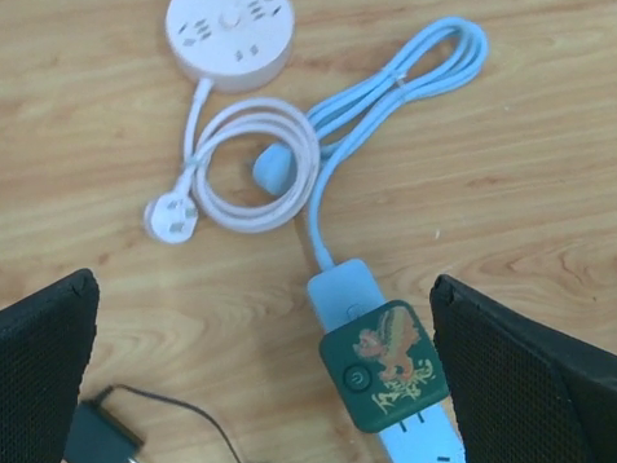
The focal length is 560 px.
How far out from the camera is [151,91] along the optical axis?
1.436 ft

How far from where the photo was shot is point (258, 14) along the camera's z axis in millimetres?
432

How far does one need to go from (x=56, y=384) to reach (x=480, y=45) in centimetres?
43.0

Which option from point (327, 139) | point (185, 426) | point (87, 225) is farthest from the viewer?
point (327, 139)

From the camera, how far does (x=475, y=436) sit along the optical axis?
0.399 feet

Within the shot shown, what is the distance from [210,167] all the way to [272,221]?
6.9 centimetres

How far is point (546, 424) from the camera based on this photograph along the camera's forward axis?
0.302 feet

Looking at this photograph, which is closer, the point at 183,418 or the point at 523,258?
the point at 183,418

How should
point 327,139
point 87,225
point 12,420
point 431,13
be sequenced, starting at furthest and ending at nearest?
point 431,13, point 327,139, point 87,225, point 12,420

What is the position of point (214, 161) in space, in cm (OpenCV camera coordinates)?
(-7.4, -5.5, 42.6)

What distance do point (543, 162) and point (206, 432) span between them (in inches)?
12.81

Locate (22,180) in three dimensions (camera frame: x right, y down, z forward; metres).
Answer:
(-0.219, -0.039, 0.408)

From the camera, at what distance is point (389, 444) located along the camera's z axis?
1.169 ft

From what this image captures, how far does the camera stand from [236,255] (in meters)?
0.408

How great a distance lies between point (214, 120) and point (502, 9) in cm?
27.2

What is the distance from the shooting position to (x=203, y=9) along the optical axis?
1.407 ft

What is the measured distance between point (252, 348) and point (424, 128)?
218mm

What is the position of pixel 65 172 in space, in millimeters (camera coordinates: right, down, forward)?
(-187, -45, 413)

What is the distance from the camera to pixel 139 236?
0.405m

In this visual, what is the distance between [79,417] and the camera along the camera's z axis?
1.129 ft

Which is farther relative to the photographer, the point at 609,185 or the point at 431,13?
the point at 431,13

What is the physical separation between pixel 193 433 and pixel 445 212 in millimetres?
242

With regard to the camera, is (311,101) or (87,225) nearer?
(87,225)
